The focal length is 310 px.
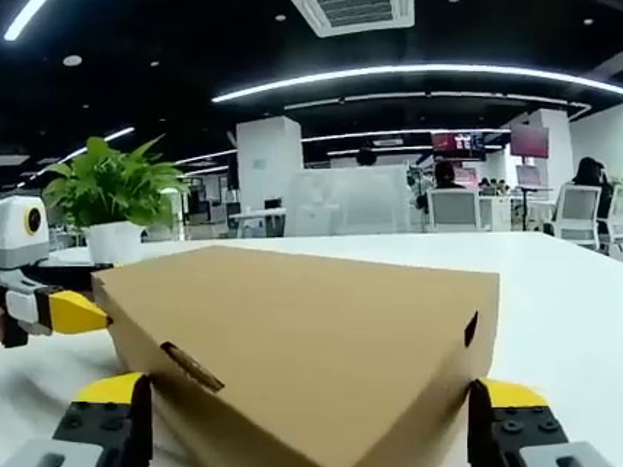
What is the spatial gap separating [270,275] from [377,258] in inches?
19.63

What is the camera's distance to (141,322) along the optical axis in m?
0.121

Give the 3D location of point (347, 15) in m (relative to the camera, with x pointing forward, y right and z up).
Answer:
(2.134, 0.329, 1.881)

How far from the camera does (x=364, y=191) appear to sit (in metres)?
1.089

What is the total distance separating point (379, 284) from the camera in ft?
0.510

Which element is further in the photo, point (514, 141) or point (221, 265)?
point (514, 141)

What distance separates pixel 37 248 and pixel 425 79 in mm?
4837

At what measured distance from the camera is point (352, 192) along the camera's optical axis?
110.2cm

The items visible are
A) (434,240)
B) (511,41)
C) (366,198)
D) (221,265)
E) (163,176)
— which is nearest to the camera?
(221,265)

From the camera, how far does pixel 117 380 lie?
9.0cm

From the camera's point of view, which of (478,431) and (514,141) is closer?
(478,431)

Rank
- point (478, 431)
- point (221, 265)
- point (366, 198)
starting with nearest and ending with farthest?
point (478, 431), point (221, 265), point (366, 198)

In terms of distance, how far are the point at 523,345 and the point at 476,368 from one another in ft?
0.557

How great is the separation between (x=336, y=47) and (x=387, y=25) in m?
0.813

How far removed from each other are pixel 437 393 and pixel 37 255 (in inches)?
12.85

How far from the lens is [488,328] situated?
12.6cm

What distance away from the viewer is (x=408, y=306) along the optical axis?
0.412 ft

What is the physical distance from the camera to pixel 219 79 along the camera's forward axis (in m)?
3.458

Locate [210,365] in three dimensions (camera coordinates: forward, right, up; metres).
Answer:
(0.091, -0.033, -0.044)

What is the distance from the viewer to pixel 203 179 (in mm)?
5014

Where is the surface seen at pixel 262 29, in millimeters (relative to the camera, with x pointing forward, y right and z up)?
(2524, -456, 2031)

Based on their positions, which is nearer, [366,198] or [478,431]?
[478,431]

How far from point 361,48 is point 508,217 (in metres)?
3.648
